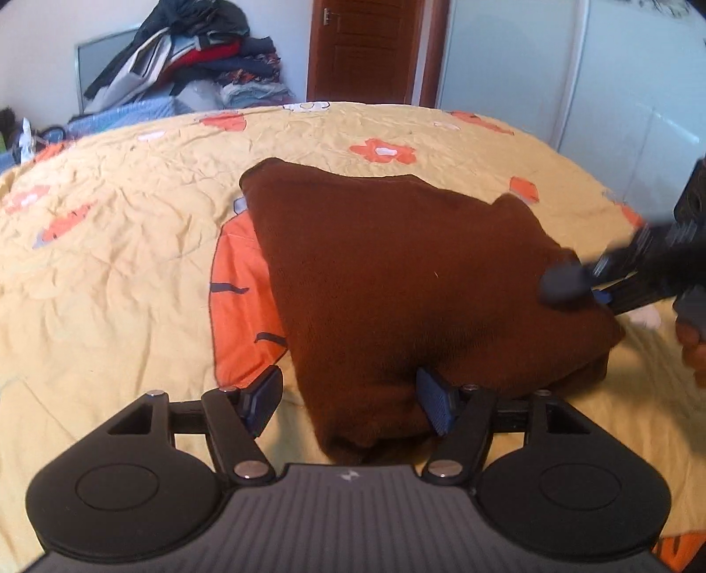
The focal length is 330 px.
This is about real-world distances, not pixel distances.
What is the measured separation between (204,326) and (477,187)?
0.371m

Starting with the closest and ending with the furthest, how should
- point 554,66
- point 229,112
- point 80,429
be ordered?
point 80,429
point 229,112
point 554,66

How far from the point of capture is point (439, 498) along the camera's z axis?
0.052 metres

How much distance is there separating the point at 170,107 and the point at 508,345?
1079 millimetres

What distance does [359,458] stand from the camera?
5.33 inches

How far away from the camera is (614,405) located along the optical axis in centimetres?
16.8

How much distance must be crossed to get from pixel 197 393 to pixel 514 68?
1359 mm

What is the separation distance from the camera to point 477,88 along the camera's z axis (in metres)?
1.139

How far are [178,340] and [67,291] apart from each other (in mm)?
139

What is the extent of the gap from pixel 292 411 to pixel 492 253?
5.94 inches

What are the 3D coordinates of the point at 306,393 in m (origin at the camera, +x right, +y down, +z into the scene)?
(-0.019, 0.045, 0.144)

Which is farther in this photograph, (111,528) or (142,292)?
(142,292)

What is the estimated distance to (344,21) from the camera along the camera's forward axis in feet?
6.216

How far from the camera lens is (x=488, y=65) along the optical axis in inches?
40.46

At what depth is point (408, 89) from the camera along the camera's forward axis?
244.5cm

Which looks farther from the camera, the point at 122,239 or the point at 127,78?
the point at 127,78

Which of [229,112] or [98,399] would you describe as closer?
[98,399]

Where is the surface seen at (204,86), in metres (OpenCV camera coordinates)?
(-0.873, -1.259, 1.570)

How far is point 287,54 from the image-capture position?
1977mm

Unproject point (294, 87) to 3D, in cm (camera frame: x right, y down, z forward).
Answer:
(-42.4, -161.1, 218.4)

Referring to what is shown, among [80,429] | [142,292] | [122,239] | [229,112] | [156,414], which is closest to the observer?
[156,414]

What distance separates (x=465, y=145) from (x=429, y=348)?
1.724 ft

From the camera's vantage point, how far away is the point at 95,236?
10.40 inches
